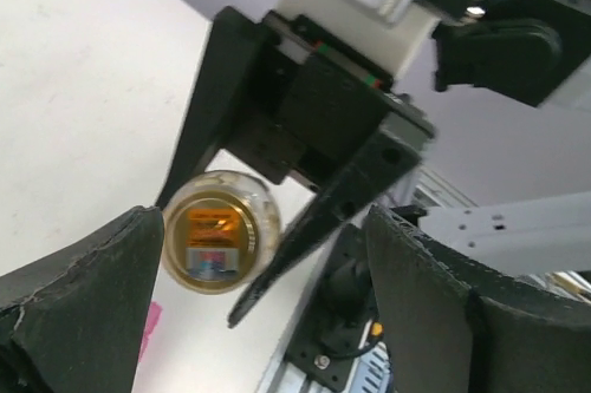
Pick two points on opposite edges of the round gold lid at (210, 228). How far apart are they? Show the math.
Real size: about 3.7 cm
Edges: (210, 191), (210, 293)
Size in pixels = 293 - 191 = 102 px
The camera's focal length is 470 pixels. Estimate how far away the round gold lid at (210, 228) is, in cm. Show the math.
Depth = focal length * real size / size in pixels = 470 * 3.7 / 102 = 17.0 cm
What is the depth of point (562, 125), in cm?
60.8
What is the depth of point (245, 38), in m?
0.18
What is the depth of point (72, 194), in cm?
45.0
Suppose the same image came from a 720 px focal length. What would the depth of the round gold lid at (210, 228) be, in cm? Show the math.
Depth = focal length * real size / size in pixels = 720 * 3.7 / 102 = 26.1 cm
